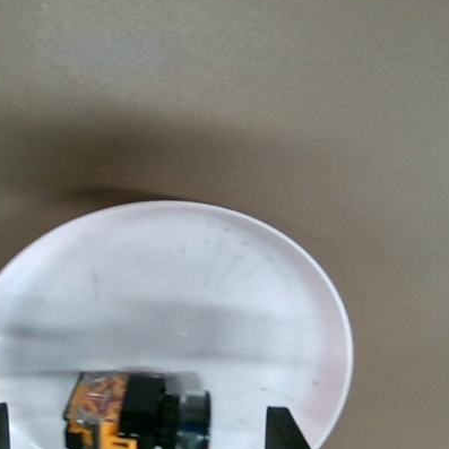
For alignment with the plate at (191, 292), would you move the gripper left or right?
1. right
2. left
1. right
which way in the cam pic up or down so the jaws face the plate
1. up
2. down
1. up
I'd like the distance from the camera to the plate.
1. 21.2 cm
2. 36.2 cm
3. 12.4 cm
1. 21.2 cm
